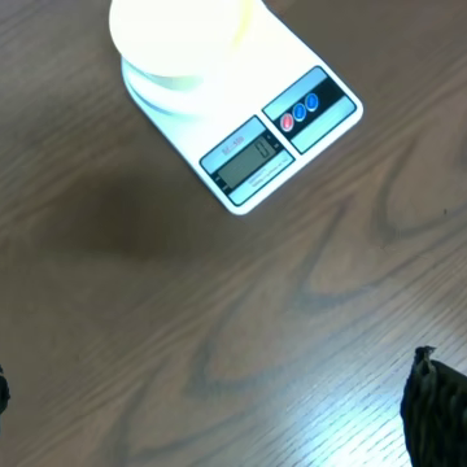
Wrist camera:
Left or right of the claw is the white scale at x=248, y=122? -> right
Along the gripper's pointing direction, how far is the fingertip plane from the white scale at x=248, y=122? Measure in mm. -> 310 mm
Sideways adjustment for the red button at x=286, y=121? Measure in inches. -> right: 2.7 in
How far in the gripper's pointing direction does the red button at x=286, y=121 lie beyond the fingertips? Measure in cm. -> 30.9 cm
